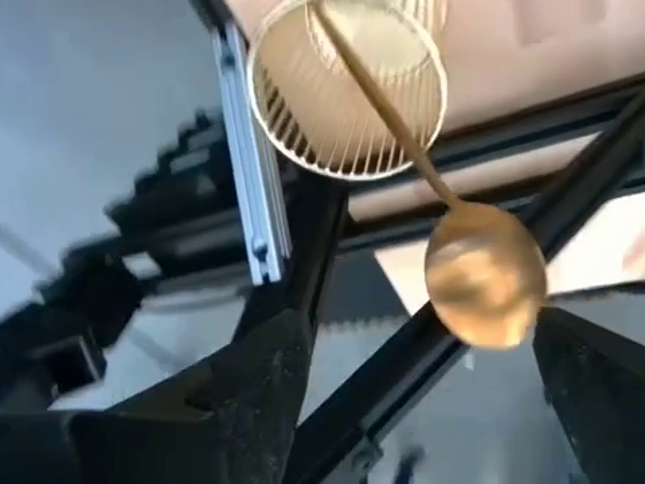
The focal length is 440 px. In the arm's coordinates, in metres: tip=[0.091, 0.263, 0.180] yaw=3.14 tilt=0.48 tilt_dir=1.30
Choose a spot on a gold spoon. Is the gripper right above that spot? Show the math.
Gold spoon: pixel (485, 266)
Where the gripper would land: (455, 25)
Gap right in the image: about 0.017 m
Gap up in the image: about -0.015 m
Image right, in the arm's axes = (cos(yaw), sin(yaw)) = (cos(3.14), sin(3.14)) = (-1.000, 0.002)
Image up, in the arm's axes = (-sin(yaw), cos(yaw)) = (-0.002, -1.000)
Move = gap right * image right + gap up * image up = 0.017 * (-1.000, 0.002) + (-0.015) * (-0.002, -1.000) = (-0.017, 0.015) m
Target = tip + move = (0.091, 0.263) + (-0.017, 0.015) = (0.074, 0.278) m
Length of the move = sqrt((-0.017)^2 + 0.015^2) = 0.023 m
Lined up (within 0.02 m)? 0.023 >= 0.02, so no
